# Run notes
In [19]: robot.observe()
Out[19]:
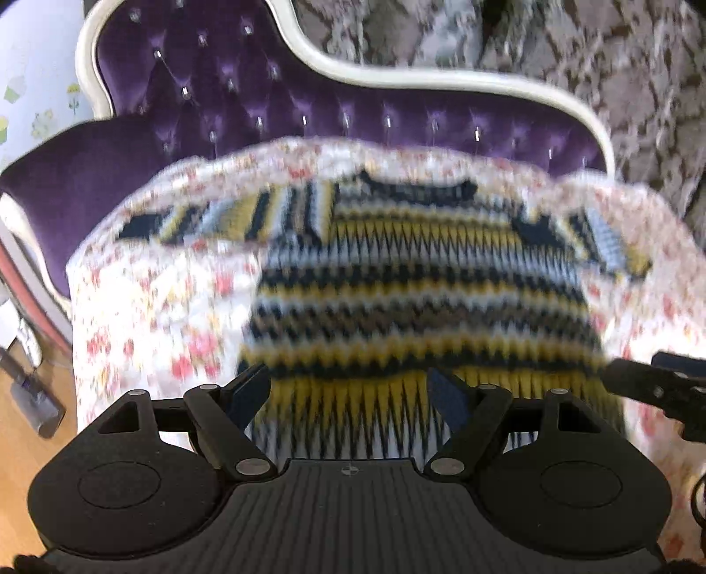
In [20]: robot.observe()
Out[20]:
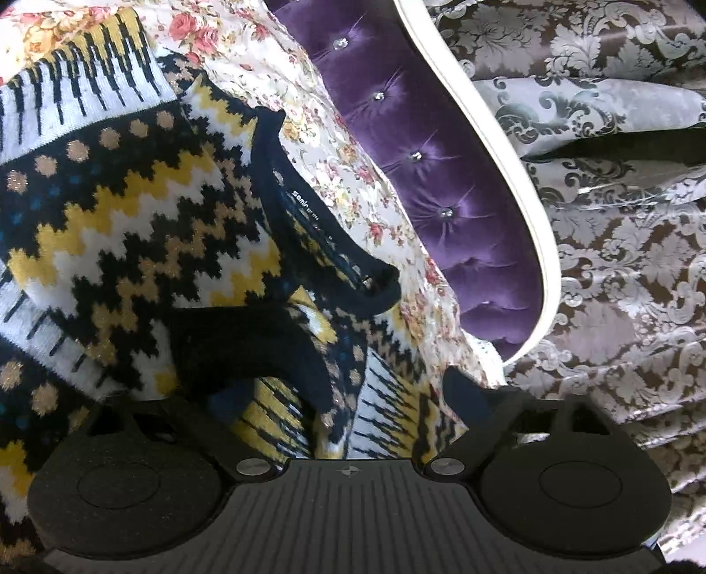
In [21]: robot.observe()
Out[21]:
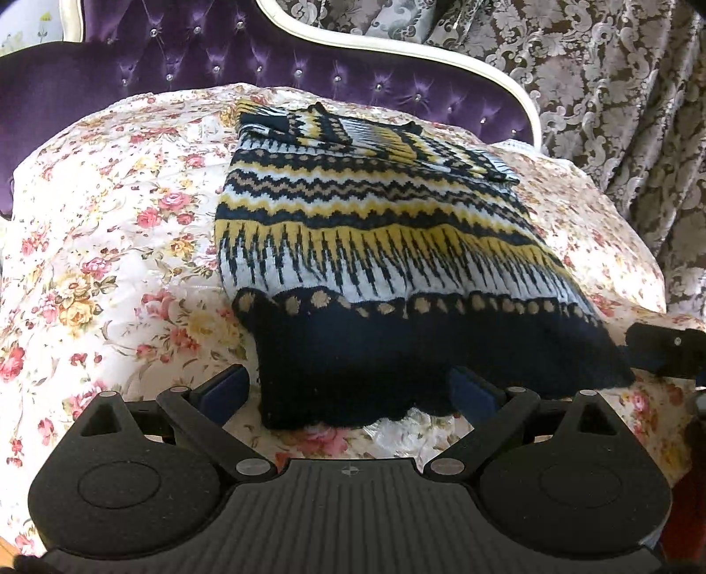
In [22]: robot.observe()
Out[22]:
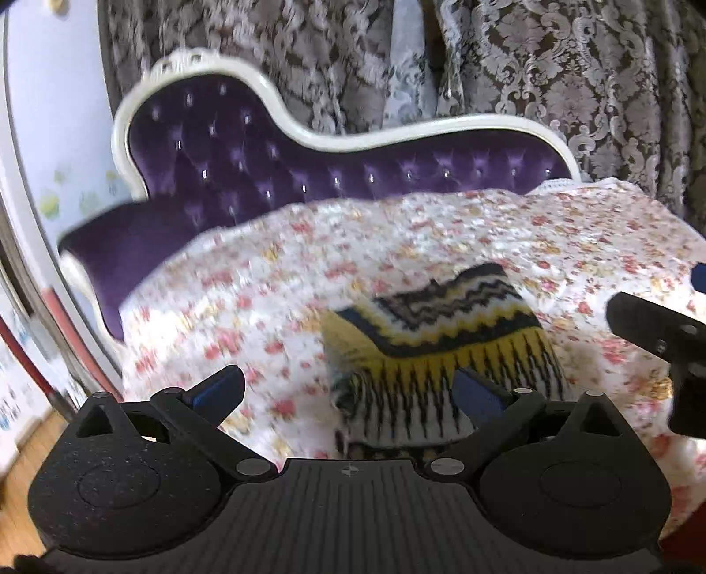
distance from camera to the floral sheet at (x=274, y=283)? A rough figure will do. I'd say 50 cm.
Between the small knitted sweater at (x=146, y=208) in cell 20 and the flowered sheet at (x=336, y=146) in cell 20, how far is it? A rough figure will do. Best guess: 24 cm.
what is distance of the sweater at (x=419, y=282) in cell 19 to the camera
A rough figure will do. Roughly 33 cm from the viewpoint.
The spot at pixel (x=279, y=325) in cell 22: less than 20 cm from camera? no
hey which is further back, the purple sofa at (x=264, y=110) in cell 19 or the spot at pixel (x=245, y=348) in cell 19 The purple sofa at (x=264, y=110) in cell 19 is more distant.
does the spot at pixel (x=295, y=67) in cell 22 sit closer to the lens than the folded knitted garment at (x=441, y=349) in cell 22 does no
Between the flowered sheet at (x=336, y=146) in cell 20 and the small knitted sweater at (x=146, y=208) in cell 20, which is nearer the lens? The small knitted sweater is in front.
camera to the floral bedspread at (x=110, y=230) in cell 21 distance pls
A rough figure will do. The camera is 20 cm from the floral bedspread at (x=110, y=230) in cell 21.
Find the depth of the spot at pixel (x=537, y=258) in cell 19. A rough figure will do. Roughly 36 cm.
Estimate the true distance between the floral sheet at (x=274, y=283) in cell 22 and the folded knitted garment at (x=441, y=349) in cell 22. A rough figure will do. Close to 31 cm.
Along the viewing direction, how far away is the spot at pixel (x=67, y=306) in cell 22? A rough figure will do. Around 63 cm.
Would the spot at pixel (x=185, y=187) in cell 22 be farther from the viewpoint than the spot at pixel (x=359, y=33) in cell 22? yes
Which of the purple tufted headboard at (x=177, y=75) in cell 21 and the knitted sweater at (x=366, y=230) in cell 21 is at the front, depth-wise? The nearer one is the knitted sweater.
